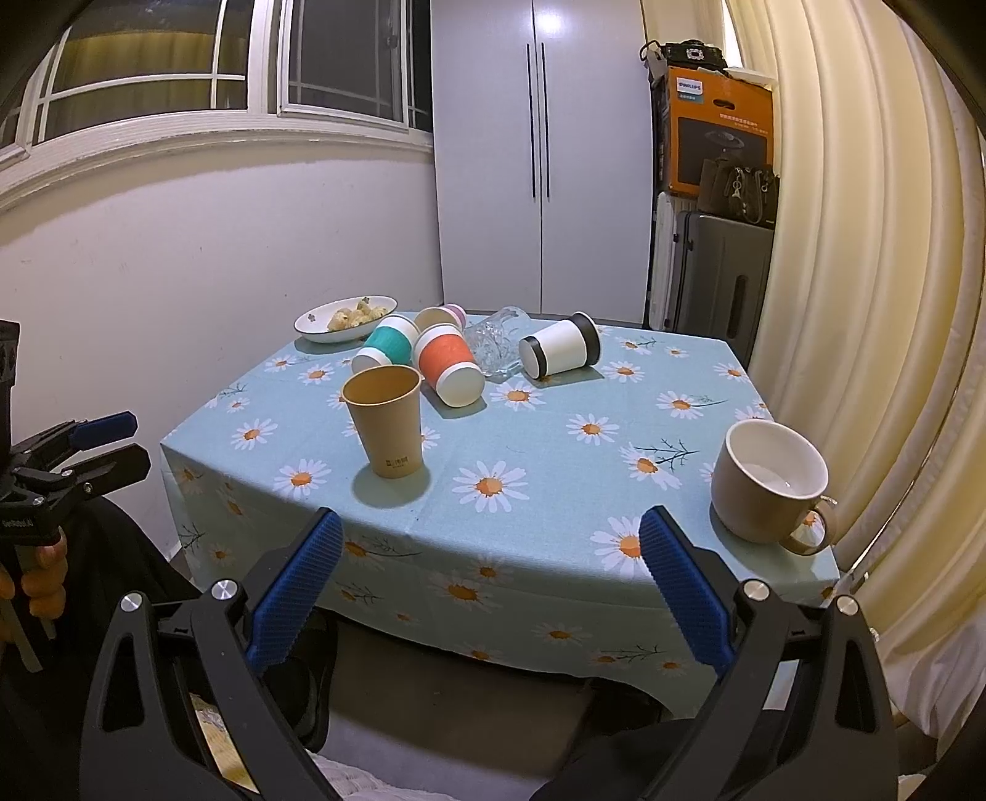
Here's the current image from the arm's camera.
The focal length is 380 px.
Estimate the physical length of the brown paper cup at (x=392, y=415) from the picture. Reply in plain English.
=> I make the brown paper cup at (x=392, y=415) about 0.102 metres.
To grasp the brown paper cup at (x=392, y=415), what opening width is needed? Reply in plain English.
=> It's about 0.056 metres across.
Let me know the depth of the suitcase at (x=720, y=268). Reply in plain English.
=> 1.004 metres.
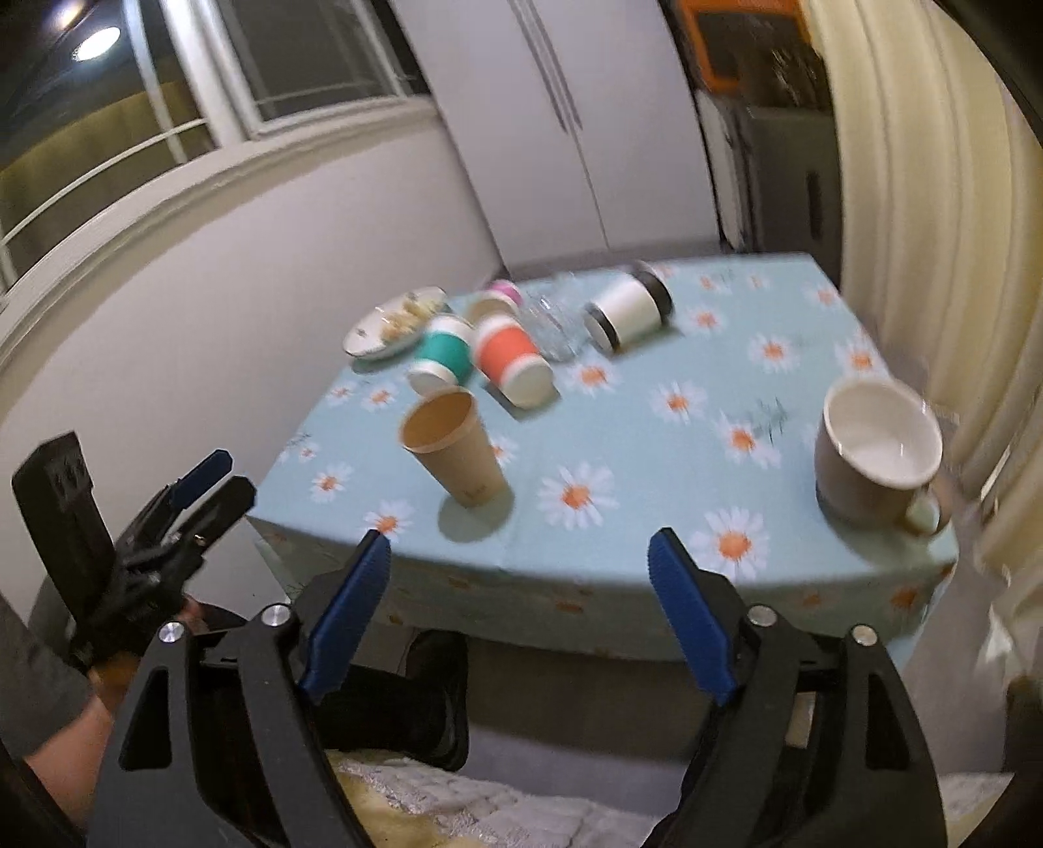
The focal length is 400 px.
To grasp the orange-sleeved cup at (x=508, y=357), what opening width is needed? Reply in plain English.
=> It's about 0.060 metres across.
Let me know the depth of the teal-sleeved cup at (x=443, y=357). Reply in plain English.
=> 0.467 metres.
